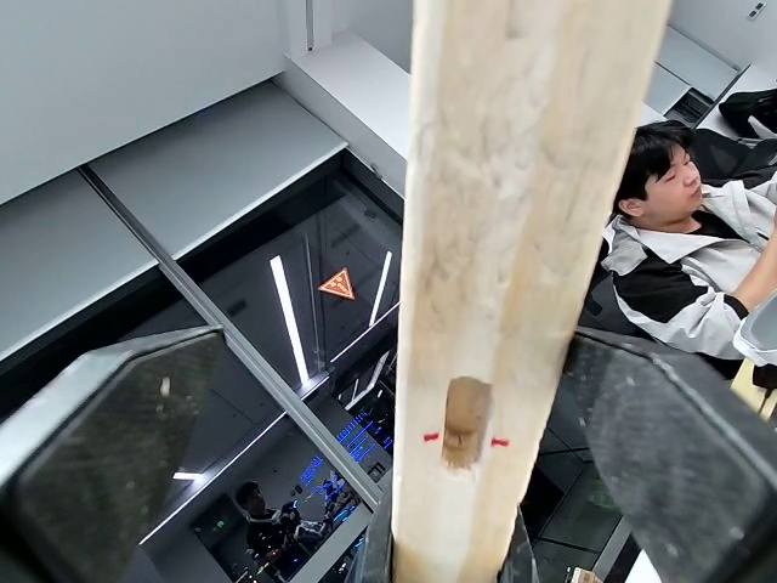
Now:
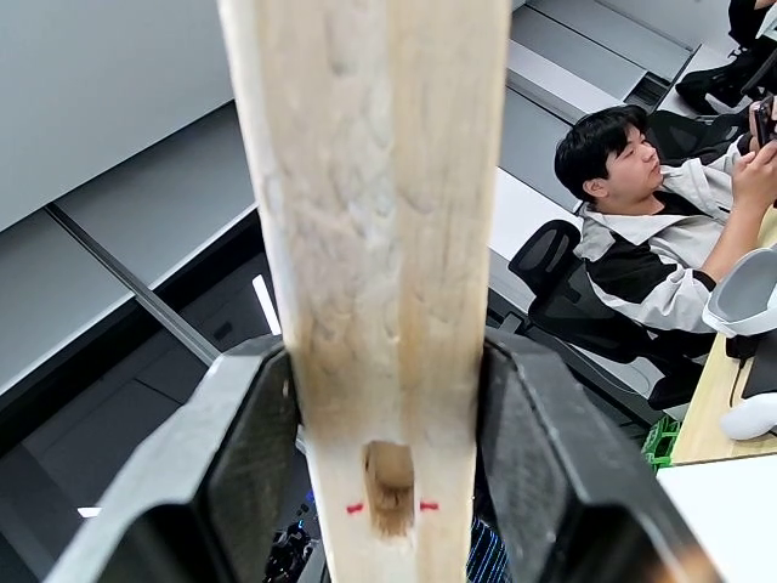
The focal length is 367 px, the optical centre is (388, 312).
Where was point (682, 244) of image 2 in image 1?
[716, 267]
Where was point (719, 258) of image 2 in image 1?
[753, 285]
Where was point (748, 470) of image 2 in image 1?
hidden
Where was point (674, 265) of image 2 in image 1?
[705, 287]
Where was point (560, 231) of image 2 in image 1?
hidden
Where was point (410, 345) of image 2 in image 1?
moved
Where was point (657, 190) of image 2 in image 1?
[695, 210]
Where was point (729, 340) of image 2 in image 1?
[757, 368]
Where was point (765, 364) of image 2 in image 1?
out of view
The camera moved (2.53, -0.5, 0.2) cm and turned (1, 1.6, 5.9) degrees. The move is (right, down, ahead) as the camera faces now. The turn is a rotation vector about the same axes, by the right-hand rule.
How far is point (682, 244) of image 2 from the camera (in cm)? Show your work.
Match in image 1: (716, 267)
Lens distortion: small
With the camera's turn undone = (716, 267) rotated by (-1, -1.6, -5.9) degrees = (691, 242)
Disparity in x = 691 - 682 = 9 px, too small to triangulate
Estimated depth ≈ 88.0 cm
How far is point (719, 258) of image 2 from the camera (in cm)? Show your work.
Match in image 1: (753, 285)
Lens distortion: small
With the camera's turn undone = (753, 285) rotated by (-1, -1.6, -5.9) degrees = (728, 256)
Disparity in x = 728 - 719 = 9 px, too small to triangulate
Estimated depth ≈ 81.1 cm
